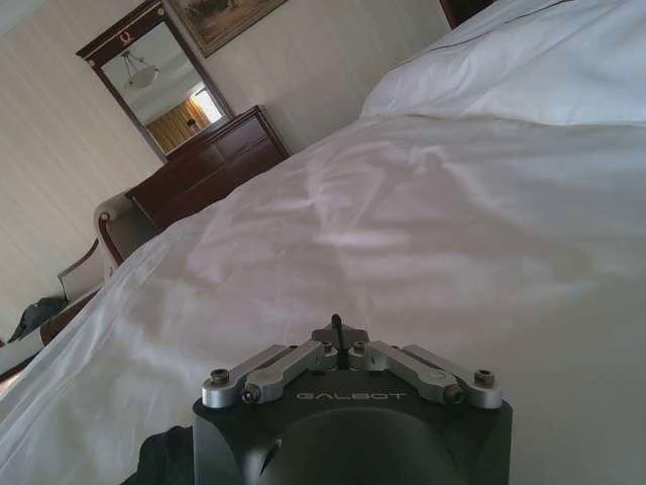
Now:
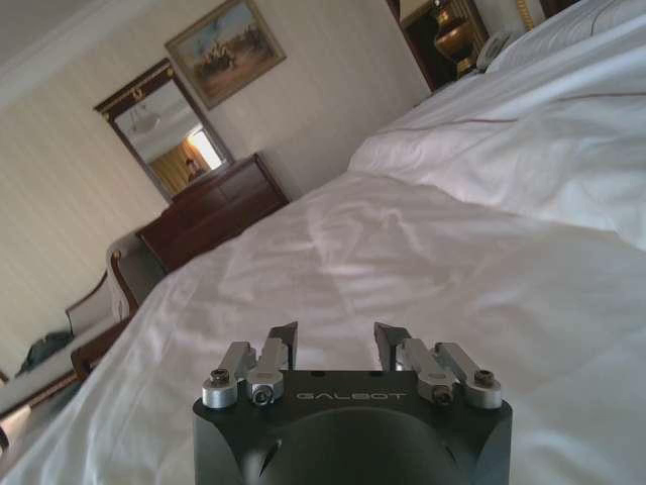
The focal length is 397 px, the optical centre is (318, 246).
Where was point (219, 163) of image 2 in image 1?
[218, 118]
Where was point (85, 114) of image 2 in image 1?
[67, 60]
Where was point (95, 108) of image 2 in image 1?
[78, 53]
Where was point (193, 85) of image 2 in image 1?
[187, 28]
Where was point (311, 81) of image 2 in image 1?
[320, 24]
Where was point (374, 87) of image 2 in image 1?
[391, 32]
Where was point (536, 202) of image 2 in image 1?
out of view
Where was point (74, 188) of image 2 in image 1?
[60, 144]
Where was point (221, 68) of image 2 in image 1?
[218, 8]
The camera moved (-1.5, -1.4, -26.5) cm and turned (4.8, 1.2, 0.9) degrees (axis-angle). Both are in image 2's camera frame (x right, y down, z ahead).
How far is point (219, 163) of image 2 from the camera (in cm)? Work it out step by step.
In image 1: (218, 118)
Lens distortion: small
Corrected for the turn = (218, 118) rotated by (-4.8, -1.2, -0.9) degrees = (210, 155)
Shift in x = 210 − 219 = -9 px, too small to triangulate
Estimated depth ≈ 345.7 cm
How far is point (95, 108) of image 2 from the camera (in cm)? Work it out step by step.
In image 1: (78, 53)
Lens distortion: small
Corrected for the turn = (78, 53) rotated by (-4.8, -1.2, -0.9) degrees = (73, 94)
Shift in x = 73 − 95 = -22 px
Pixels from centre = 73 − 318 = -245 px
Depth = (focal length × move right − pixels from centre × move ahead) ÷ shift = (397 × (-1.5) − (-245) × (-26.5)) ÷ (-22) = (-595.5 − 6492.5) ÷ (-22) = -7088 ÷ (-22) = 322.2 cm
